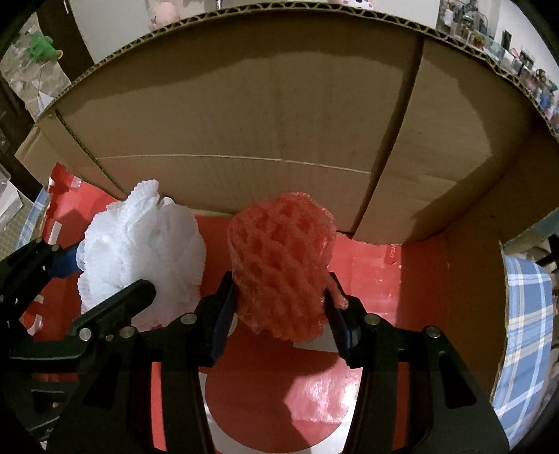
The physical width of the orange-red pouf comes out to 46 mm.
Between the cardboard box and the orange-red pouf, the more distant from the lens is the orange-red pouf.
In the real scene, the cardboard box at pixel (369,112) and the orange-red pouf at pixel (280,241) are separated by 67 mm, point to point.
